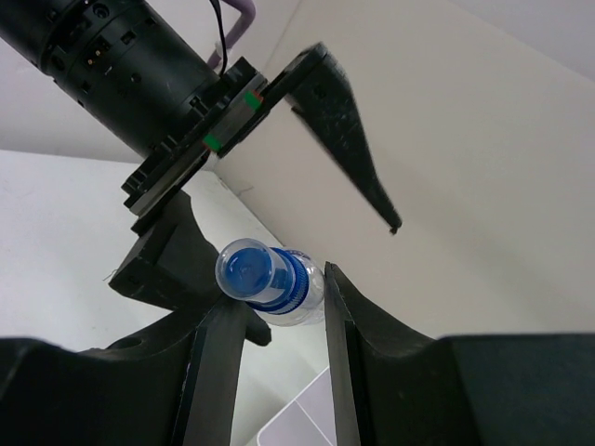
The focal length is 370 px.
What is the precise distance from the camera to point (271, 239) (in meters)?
0.779

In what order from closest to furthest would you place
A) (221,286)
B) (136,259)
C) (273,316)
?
(221,286) < (273,316) < (136,259)

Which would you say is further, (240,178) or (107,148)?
(240,178)

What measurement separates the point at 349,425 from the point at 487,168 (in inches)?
25.62

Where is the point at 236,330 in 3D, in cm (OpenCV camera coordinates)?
(-1.9, 3.2, 11.4)

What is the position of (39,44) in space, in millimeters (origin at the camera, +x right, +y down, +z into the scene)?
(-109, -76, 152)

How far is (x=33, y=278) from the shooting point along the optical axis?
383 mm

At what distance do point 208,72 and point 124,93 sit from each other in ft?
0.127

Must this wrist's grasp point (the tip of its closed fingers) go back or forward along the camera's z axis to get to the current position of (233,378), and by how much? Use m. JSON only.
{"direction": "back", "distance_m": 0.039}

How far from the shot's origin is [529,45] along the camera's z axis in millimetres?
593

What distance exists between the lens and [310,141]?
0.799 metres

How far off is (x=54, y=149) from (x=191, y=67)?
1.881 ft

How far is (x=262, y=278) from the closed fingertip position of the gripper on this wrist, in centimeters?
4.2

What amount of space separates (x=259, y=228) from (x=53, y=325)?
0.463m

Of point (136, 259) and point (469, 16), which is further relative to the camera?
point (469, 16)

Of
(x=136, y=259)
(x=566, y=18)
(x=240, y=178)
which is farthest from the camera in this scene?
(x=240, y=178)

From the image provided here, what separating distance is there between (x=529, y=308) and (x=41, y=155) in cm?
81.1

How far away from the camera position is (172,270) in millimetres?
169

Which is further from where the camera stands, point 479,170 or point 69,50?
point 479,170

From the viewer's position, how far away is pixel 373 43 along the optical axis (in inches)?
28.31

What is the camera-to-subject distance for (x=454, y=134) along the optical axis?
0.652 metres

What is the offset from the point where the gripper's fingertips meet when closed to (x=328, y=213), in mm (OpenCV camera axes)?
(68, -46, 635)

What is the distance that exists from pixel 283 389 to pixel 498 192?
18.63 inches

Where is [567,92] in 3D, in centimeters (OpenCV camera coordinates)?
(42.1, -20.9, 57.0)

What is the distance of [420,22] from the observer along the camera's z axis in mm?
674

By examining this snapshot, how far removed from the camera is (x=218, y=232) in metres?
0.674

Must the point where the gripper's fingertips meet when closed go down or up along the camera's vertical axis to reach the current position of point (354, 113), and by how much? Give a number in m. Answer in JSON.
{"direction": "up", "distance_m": 0.066}
